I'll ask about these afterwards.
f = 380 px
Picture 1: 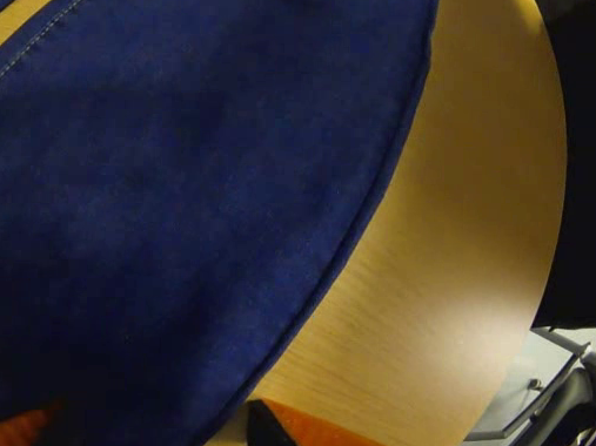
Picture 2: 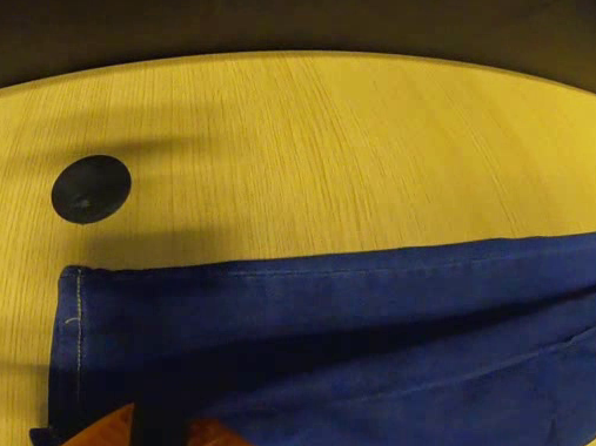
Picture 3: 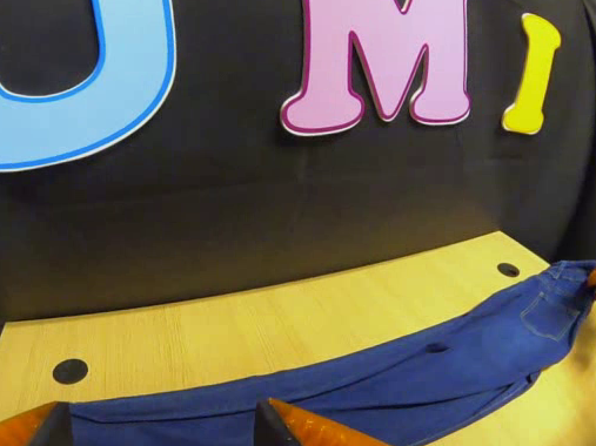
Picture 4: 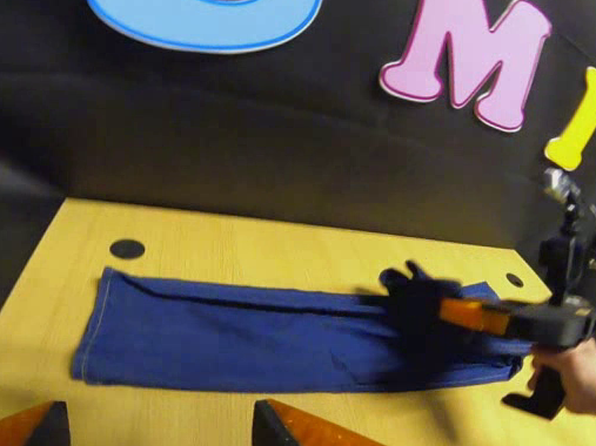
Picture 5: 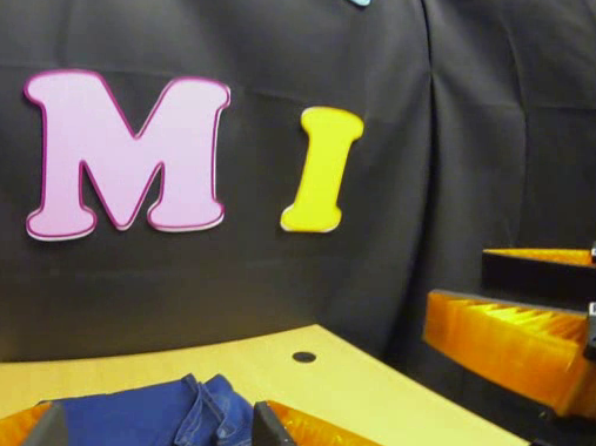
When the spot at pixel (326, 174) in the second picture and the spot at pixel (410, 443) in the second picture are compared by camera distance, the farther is the spot at pixel (326, 174) in the second picture.
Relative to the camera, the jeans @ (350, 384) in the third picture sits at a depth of 495 millimeters.
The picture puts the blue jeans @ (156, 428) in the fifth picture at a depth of 492 millimeters.
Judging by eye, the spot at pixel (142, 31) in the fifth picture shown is 503 millimeters from the camera.
